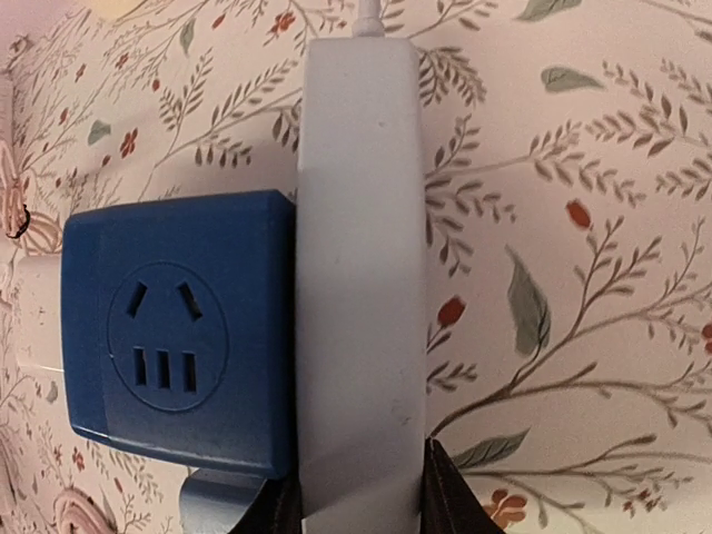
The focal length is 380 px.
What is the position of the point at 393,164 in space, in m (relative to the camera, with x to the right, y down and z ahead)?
(0.007, -0.021, 0.077)

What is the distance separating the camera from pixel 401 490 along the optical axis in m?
0.07

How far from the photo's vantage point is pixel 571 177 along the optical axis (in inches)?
4.08

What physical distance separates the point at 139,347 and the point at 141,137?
155 millimetres

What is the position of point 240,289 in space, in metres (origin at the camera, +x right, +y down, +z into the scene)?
(-0.022, 0.005, 0.068)

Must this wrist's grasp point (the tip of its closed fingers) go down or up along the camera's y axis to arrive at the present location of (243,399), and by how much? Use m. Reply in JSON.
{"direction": "up", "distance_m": 0.027}

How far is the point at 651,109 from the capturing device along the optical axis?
0.311 ft

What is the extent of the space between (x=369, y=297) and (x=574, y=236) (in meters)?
0.07

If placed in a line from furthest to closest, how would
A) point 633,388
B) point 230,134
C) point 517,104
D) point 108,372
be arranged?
1. point 230,134
2. point 517,104
3. point 633,388
4. point 108,372

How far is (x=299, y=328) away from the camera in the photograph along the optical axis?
0.07m

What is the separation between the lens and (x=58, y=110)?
232mm

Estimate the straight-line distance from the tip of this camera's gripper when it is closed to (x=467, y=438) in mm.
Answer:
35

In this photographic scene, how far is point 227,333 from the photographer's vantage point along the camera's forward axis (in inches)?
2.66

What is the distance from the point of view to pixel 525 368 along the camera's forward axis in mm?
103

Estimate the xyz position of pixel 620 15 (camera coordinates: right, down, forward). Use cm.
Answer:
(10.1, -9.6, 9.9)

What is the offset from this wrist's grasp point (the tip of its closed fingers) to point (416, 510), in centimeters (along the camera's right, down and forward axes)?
(1.2, 0.2, -2.2)

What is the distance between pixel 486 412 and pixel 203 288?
0.09 meters

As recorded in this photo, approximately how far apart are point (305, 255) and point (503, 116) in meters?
0.08

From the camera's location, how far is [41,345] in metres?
0.09

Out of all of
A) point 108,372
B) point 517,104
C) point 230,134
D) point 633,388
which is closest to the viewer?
point 108,372

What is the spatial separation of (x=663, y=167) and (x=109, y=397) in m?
0.17

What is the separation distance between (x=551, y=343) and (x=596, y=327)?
0.050 ft

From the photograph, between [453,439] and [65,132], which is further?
[65,132]

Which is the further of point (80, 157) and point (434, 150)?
point (80, 157)

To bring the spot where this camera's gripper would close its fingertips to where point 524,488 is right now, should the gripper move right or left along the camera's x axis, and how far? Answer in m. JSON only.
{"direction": "right", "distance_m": 0.051}

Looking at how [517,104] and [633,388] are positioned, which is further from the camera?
[517,104]

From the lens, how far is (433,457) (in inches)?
3.16
